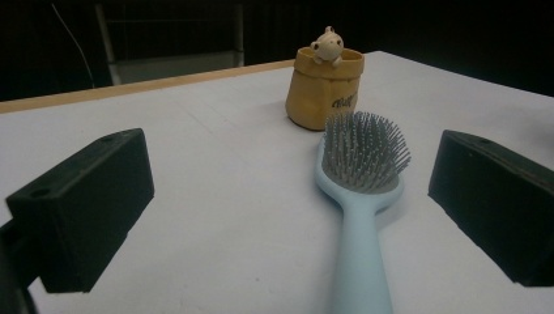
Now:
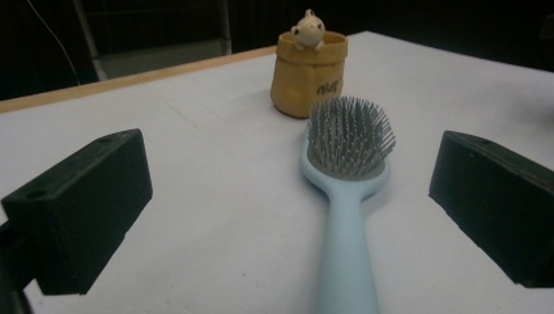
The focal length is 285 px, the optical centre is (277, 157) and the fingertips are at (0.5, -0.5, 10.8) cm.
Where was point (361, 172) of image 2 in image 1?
[375, 185]
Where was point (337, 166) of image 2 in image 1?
[352, 178]
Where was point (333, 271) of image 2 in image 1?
[349, 280]
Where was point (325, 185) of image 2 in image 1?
[340, 196]
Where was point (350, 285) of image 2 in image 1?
[366, 294]
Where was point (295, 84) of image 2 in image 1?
[311, 97]
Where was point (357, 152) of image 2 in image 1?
[372, 165]
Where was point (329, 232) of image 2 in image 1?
[344, 242]
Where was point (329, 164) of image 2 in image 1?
[344, 175]
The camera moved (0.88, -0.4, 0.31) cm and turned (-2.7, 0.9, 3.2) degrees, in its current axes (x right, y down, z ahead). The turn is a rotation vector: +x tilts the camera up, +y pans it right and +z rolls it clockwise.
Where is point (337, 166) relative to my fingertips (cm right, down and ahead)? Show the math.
Match in image 1: (352, 178)
Lens distortion: small
Without the rotation = (352, 178) rotated by (2.7, -0.9, -3.2) degrees = (348, 160)
Shift in x = 348 − 337 = 11 px
Pixels from centre = 348 − 277 = 71 px
Depth = (focal length × move right − pixels from centre × move ahead) ÷ shift = (285 × 0.88 − 71 × 0.31) ÷ 11 = (250.8 − 22.01) ÷ 11 = 228.79 ÷ 11 = 20.8 cm
Right of the camera = (x − centre x) × depth ÷ focal length = (337 − 277) × 20.8 ÷ 285 = 4.4 cm
Down from the camera = (y − centre y) × depth ÷ focal length = (166 − 157) × 20.8 ÷ 285 = 0.7 cm
From the fingertips = (right, down, depth) − fingertips = (4.4, 0.7, 20.8) − (0.5, -0.5, 10.8) = (3.9, 1.2, 10.0) cm
If I closed now, would that point be between the fingertips? no
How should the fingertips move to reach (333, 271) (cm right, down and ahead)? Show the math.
Match in image 1: (349, 280)
Lens distortion: small
Without the rotation = (349, 280) rotated by (2.7, -0.9, -3.2) degrees = (349, 260)
Shift in x = 349 − 333 = 16 px
Pixels from centre = 349 − 277 = 72 px
Depth = (focal length × move right − pixels from centre × move ahead) ÷ shift = (285 × 0.88 − 72 × 0.31) ÷ 16 = (250.8 − 22.32) ÷ 16 = 228.48 ÷ 16 = 14.3 cm
Right of the camera = (x − centre x) × depth ÷ focal length = (333 − 277) × 14.3 ÷ 285 = 2.8 cm
Down from the camera = (y − centre y) × depth ÷ focal length = (271 − 157) × 14.3 ÷ 285 = 5.7 cm
From the fingertips = (right, down, depth) − fingertips = (2.8, 5.7, 14.3) − (0.5, -0.5, 10.8) = (2.3, 6.2, 3.5) cm
If I closed now, would that point be between the fingertips? no
